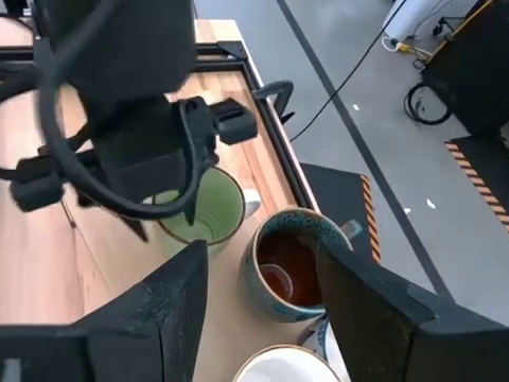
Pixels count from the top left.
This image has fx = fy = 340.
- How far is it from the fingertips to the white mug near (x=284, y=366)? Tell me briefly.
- The gap between the jaw tips and the white mug near (x=284, y=366) is about 19.5 centimeters.
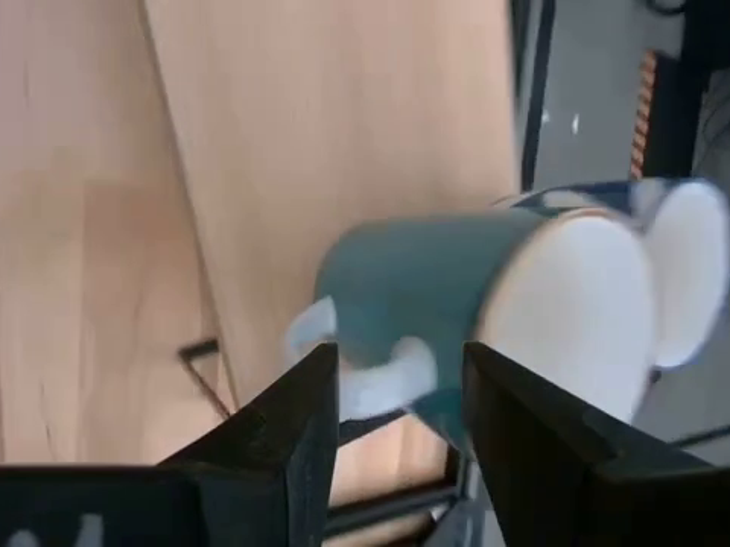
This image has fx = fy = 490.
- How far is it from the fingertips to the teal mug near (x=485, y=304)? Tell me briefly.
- The gap between the jaw tips and the teal mug near (x=485, y=304) is about 5.6 centimeters.
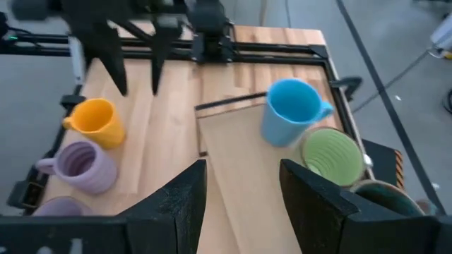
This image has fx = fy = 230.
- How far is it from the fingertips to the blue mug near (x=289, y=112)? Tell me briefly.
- The gap between the jaw tips and the blue mug near (x=289, y=112) is about 32.5 centimeters.
